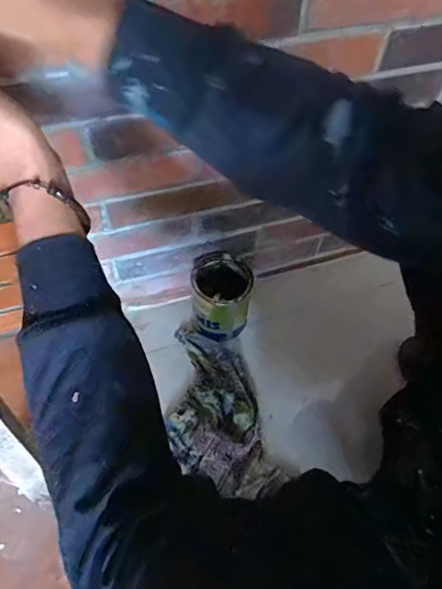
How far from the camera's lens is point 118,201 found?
625 millimetres

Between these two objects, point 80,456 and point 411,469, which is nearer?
point 80,456

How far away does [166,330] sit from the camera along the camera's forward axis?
82.0cm

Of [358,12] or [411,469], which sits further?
[411,469]

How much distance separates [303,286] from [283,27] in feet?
1.524

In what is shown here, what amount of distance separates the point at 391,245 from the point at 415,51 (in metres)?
0.385

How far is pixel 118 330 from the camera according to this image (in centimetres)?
34.1

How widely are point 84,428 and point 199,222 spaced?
1.510 ft

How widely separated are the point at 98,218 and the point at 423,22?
0.469 metres

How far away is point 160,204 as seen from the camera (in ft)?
2.151

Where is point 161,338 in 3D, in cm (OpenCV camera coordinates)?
(-10.4, 7.7, 81.4)

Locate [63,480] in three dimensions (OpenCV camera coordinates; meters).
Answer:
(-0.097, 0.114, 0.288)

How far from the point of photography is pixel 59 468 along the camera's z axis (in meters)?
0.291

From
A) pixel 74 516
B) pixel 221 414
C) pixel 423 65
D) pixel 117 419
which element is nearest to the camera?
pixel 74 516

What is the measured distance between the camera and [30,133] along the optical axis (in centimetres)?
32.0

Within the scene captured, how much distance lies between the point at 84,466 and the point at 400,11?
570mm

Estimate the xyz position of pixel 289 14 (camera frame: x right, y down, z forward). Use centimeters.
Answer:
(7.1, -29.2, 48.8)

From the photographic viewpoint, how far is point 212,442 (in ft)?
2.284

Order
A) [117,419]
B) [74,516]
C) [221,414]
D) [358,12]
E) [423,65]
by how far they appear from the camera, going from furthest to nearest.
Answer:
[221,414]
[423,65]
[358,12]
[117,419]
[74,516]

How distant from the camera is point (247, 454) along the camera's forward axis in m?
0.680

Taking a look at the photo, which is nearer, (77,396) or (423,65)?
(77,396)

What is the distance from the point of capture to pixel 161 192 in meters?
0.635

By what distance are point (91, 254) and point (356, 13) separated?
1.346ft
